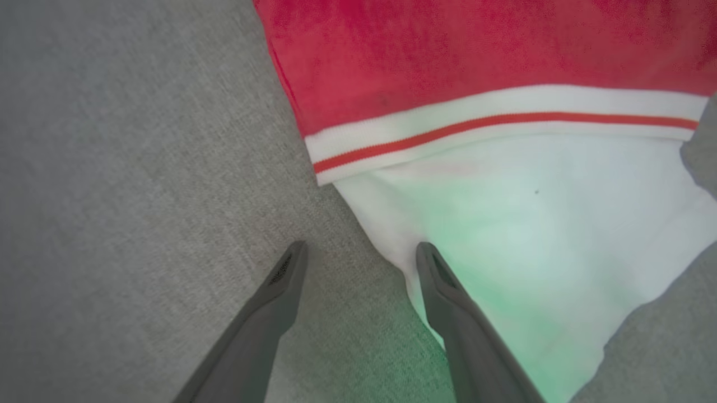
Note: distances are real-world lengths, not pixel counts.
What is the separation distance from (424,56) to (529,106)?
4.5 cm

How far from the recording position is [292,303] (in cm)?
8.6

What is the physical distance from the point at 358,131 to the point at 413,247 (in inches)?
1.91

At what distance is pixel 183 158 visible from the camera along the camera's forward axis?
10.7cm

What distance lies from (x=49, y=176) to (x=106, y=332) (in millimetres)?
67

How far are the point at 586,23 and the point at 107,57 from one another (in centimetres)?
19.4

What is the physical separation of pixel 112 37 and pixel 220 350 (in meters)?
0.126

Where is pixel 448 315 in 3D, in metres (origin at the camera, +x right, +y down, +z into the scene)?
(0.024, 0.031, 0.074)

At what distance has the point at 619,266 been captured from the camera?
0.348 ft

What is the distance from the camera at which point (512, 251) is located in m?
0.104

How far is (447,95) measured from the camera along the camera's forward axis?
10.7 centimetres

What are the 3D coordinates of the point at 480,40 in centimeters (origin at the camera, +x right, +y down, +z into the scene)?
(4.8, -6.3, 10.7)

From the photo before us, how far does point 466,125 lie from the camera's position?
0.104 m

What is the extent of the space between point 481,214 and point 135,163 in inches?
5.28

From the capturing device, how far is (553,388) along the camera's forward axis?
0.352 ft

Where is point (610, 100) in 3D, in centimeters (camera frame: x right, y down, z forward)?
(10.2, -4.0, 10.8)

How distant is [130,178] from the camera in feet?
0.348

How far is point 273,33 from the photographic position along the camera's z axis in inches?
4.09
